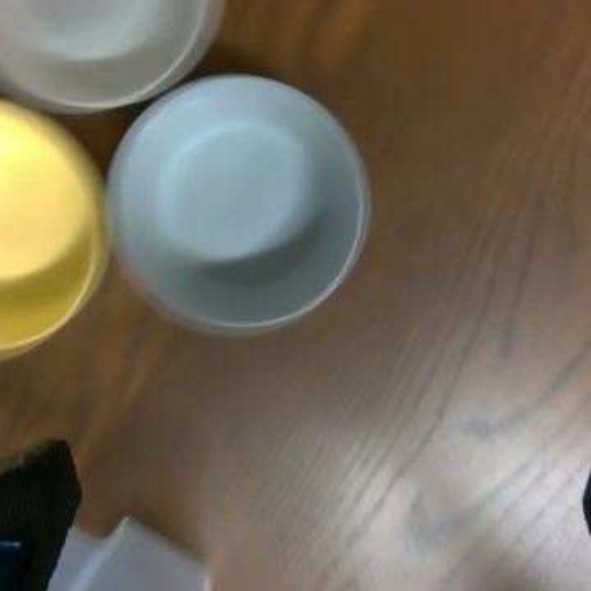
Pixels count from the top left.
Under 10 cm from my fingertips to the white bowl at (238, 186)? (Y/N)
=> N
